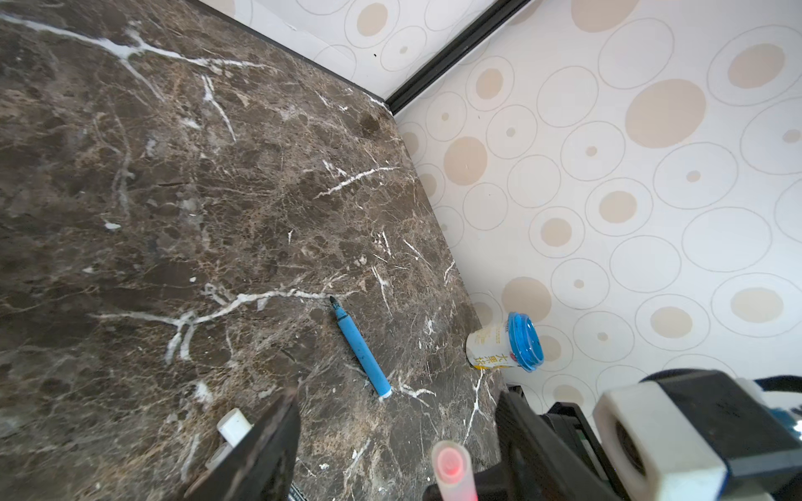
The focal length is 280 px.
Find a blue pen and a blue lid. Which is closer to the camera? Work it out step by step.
Blue pen: pixel (346, 324), depth ≈ 30.3 cm
Blue lid: pixel (524, 341), depth ≈ 46.4 cm
Compare the depths: 30.3 < 46.4
Answer: blue pen
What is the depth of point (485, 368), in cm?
52.4
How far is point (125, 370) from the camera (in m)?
0.169
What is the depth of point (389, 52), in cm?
56.9
